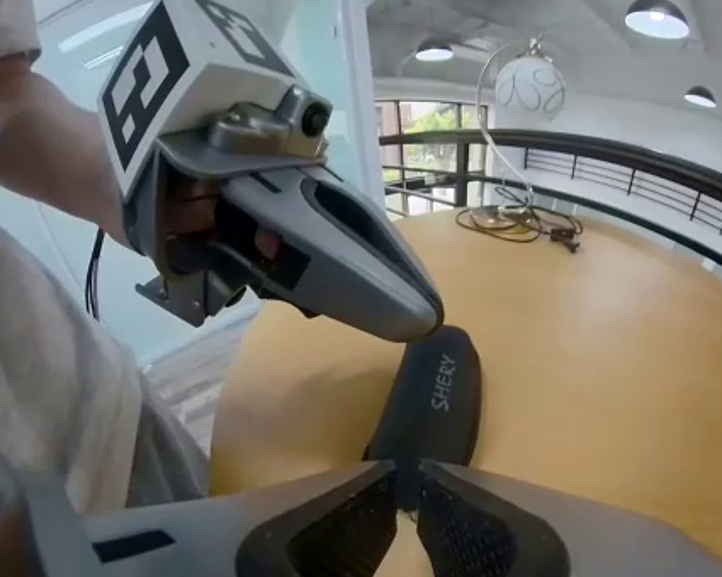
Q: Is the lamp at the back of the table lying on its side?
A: No, the lamp is standing upright.
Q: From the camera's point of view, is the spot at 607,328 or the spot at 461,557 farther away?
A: spot at 607,328
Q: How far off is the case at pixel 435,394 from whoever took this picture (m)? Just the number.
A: 0.158
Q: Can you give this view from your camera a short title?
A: Two grippers at a round-edged wooden table
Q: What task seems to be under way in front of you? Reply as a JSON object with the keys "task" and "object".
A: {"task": "handling an object with two grippers", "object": "dark case"}
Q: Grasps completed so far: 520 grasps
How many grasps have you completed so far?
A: I have completed 520 grasps so far.
